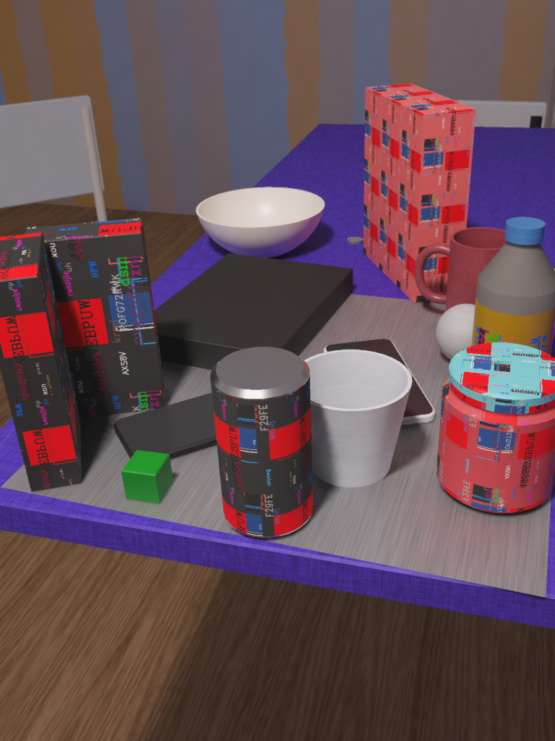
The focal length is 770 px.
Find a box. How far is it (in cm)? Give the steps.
Pixel: (415, 181)
Edges: (418, 302), (420, 87)
Apparent size = √((420 − 418)² + (302 − 87)²) = 215 px
True size ≈ 24.2 cm
Distance = focal length × true size / apparent size = 770 × 24.2 / 215 = 86.7 cm
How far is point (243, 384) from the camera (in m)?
0.49
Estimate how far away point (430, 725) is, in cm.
137.7
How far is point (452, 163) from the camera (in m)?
0.80
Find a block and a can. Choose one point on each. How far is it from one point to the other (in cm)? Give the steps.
Block: at (147, 476), depth ≈ 57.2 cm
Can: at (264, 440), depth ≈ 49.9 cm
Offset across the image ≈ 9.4 cm
Depth offset = 57.2 − 49.9 = 7.3 cm
Total distance = √(offset across the image² + depth offset²) = √(9.4² + 7.3²) = 11.9 cm
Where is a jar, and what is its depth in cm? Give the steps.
Pixel: (498, 428)
Edges: (495, 342), (495, 512)
Apparent size = 512 − 342 = 170 px
True size ≈ 12.3 cm
Distance = focal length × true size / apparent size = 770 × 12.3 / 170 = 55.7 cm
